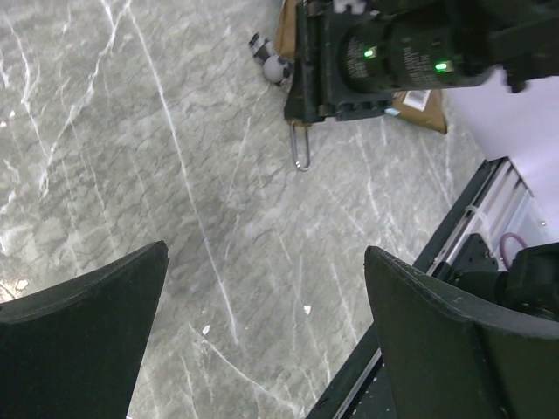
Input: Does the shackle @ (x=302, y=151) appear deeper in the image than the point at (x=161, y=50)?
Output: Yes
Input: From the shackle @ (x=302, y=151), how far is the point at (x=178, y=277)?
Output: 19.1 cm
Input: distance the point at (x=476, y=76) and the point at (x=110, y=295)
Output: 22.6 cm
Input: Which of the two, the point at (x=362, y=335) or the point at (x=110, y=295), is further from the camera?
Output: The point at (x=362, y=335)
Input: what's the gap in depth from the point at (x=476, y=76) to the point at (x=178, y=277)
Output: 9.2 cm
